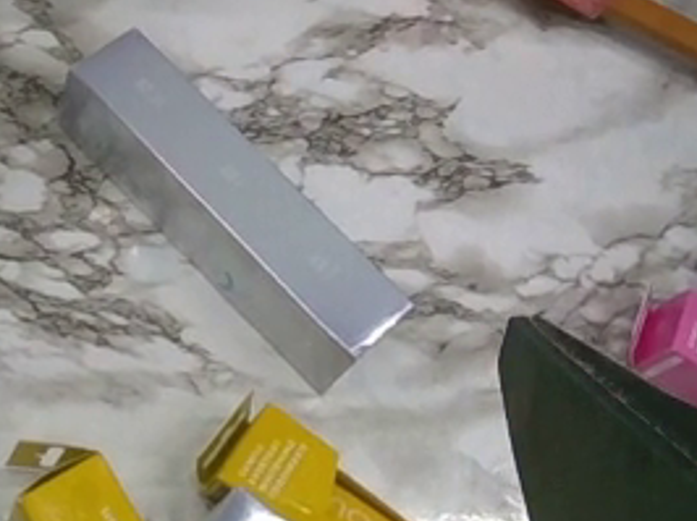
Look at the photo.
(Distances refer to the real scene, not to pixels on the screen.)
How distant is the spot at pixel <635, 469> from the spot at pixel <525, 124>? Round it. 45 centimeters
Between the spot at pixel <541, 412> and the spot at pixel <166, 213>, what's the distance? Round it. 32 centimeters
how far the spot at pixel <598, 32> from the spot at pixel <491, 299>
Round it. 19 centimeters
